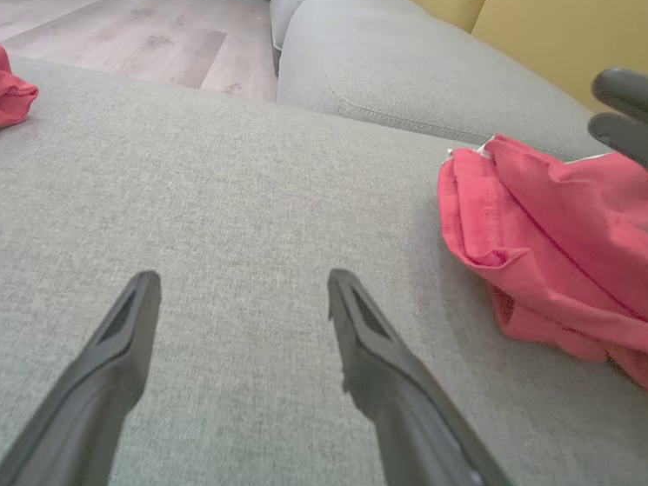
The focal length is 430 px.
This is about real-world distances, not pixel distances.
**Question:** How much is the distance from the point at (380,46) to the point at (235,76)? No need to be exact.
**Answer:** Close to 99 cm.

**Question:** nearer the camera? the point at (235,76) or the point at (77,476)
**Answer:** The point at (77,476) is closest.

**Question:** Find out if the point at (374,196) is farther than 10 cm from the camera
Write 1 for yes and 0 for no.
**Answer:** 1

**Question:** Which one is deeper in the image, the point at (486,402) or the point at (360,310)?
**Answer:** Probably the point at (486,402).

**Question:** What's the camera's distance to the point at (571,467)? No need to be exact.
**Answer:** Depth: 17 cm.

